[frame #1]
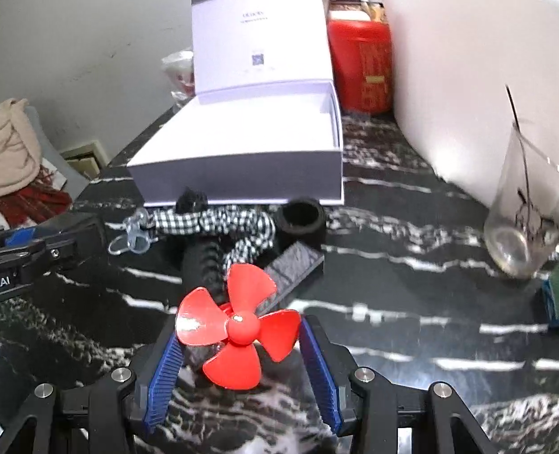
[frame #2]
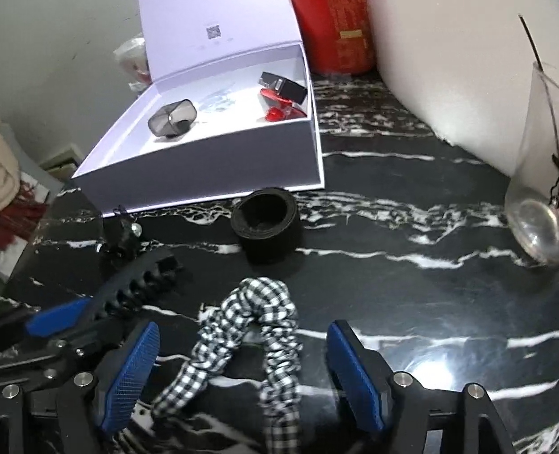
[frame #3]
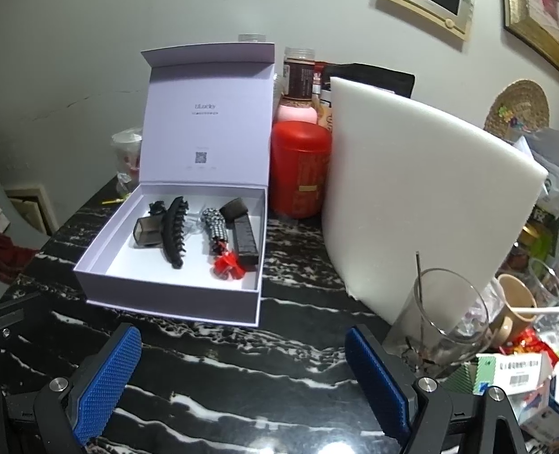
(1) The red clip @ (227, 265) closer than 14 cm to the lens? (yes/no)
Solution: no
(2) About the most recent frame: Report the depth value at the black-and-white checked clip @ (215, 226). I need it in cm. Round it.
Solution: ~38 cm
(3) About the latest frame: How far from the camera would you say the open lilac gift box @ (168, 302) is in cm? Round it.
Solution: ~28 cm
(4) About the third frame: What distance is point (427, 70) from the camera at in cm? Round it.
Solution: ~50 cm
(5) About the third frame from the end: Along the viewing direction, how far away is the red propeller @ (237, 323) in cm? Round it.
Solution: ~10 cm
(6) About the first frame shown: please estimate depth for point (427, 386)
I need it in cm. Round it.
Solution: ~13 cm
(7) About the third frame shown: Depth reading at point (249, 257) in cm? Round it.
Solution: ~35 cm
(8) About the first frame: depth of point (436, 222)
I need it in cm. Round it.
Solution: ~23 cm
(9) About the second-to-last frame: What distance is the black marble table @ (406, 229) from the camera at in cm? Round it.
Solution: ~17 cm
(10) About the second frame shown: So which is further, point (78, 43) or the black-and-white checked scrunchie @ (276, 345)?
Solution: point (78, 43)
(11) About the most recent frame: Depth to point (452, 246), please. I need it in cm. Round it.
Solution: ~23 cm
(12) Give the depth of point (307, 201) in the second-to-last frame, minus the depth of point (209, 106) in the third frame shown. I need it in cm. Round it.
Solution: -22 cm
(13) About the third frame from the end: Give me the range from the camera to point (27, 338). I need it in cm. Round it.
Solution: ~18 cm
